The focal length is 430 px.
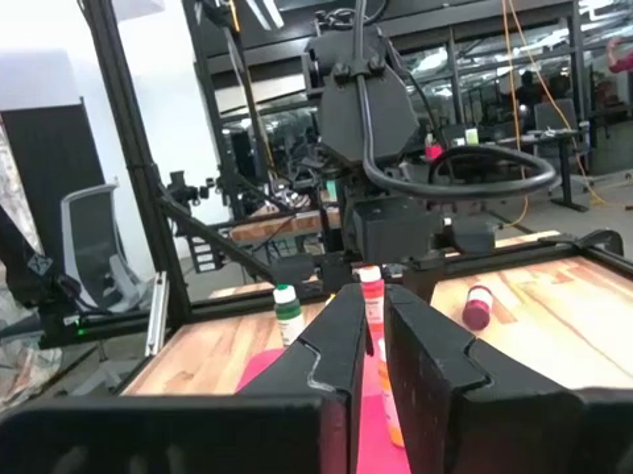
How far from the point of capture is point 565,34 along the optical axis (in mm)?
4477

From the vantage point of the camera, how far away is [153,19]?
3.569m

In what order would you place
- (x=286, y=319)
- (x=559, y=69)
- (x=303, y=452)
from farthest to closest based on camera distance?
(x=559, y=69) → (x=286, y=319) → (x=303, y=452)

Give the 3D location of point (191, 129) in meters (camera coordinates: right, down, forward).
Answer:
(-1.043, -0.905, 3.652)

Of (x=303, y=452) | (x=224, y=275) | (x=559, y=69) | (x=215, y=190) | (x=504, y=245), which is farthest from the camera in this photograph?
(x=559, y=69)

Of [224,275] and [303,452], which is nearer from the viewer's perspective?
[303,452]

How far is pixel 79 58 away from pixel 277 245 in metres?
2.660

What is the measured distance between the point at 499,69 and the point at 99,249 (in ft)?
14.283

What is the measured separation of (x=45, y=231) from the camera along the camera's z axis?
3.059 meters

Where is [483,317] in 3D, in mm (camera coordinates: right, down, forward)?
(216, 105, 545)

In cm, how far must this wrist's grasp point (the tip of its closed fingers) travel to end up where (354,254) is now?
23.8

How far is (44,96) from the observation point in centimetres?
331.6

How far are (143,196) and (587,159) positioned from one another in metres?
5.256

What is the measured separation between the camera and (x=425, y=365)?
74mm

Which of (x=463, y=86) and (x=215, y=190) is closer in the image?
(x=215, y=190)

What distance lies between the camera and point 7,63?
3.246m

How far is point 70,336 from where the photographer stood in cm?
83.5

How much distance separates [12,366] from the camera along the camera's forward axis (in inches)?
107.34

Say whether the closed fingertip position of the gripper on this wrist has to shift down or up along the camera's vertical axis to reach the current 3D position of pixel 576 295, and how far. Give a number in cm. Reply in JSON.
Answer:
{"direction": "down", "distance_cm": 6.4}

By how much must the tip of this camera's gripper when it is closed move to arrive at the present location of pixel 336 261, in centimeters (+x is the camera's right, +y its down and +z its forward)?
(0.1, 0.2, 24.2)

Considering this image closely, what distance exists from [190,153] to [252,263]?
10.214 feet

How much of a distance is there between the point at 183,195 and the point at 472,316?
68.11 inches

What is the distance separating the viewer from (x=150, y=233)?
0.770 meters

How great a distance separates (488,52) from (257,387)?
208.81 inches

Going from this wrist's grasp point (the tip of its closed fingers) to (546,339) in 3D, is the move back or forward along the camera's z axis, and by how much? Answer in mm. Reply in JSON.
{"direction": "forward", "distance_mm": 381}

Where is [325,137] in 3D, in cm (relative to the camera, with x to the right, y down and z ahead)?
(0.6, -6.5, 27.8)

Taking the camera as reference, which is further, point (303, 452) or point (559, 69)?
point (559, 69)
